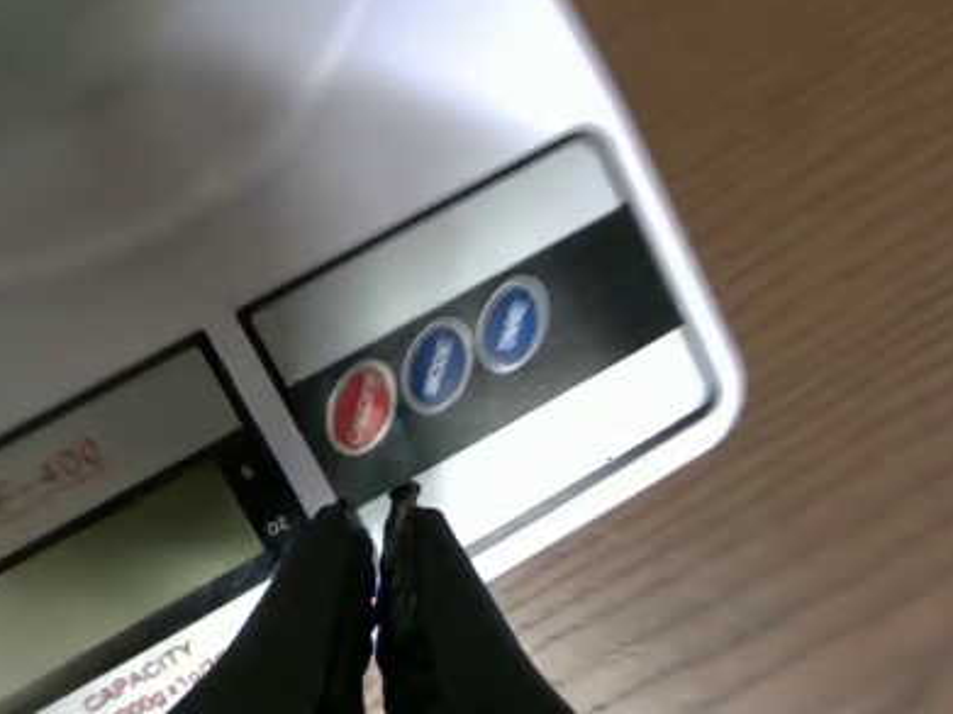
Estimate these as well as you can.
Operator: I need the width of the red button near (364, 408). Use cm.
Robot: I'd estimate 1.1 centimetres.
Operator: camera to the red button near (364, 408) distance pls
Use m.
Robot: 0.132 metres.
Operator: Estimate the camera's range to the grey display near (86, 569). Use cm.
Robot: It's 12.6 centimetres away.
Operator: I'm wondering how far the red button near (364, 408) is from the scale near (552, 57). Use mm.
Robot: Close to 67 millimetres.
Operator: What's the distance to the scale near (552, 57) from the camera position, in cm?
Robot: Close to 13.5 centimetres.
